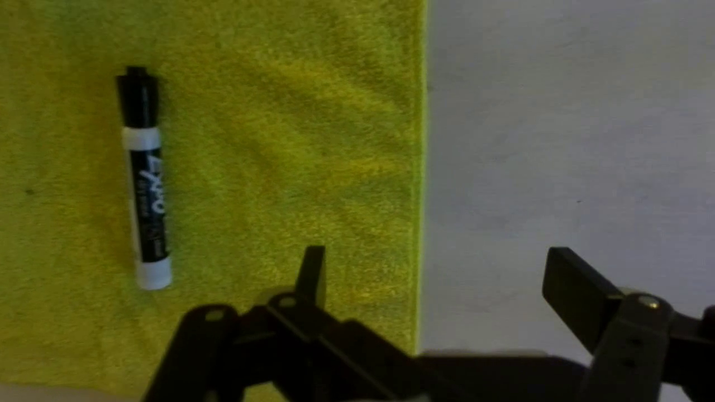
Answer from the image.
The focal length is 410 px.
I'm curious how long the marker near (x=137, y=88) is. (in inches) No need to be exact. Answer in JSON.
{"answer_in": 5}

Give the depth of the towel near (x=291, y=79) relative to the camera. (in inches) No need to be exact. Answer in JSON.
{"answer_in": 8}

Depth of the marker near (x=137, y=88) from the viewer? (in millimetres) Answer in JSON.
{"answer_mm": 203}

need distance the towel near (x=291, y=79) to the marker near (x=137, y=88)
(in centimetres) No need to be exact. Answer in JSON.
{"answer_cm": 8}

